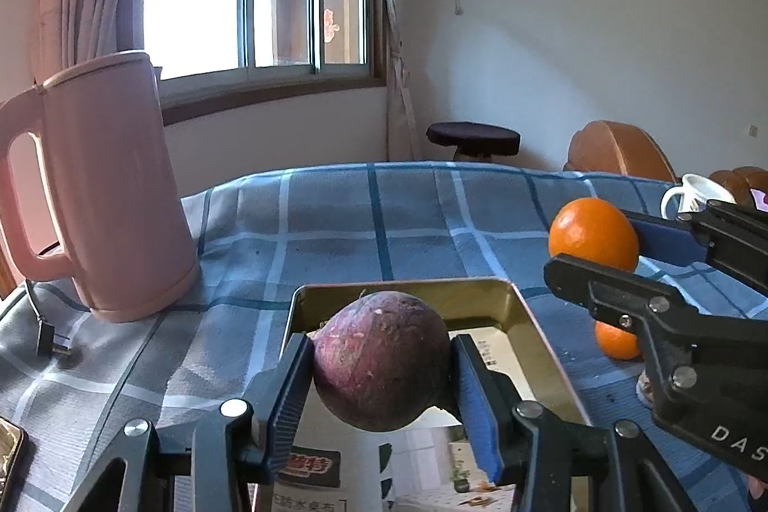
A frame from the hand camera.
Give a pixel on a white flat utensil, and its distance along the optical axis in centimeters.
I can't see the white flat utensil here.

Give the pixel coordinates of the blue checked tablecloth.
[403, 213]

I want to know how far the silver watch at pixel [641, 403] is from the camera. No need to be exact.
This image doesn't seem to have a silver watch in it.

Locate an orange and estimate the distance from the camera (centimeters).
[593, 233], 11 centimeters

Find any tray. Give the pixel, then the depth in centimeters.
[525, 318], 20 centimeters

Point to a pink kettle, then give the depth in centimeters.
[111, 192], 21 centimeters

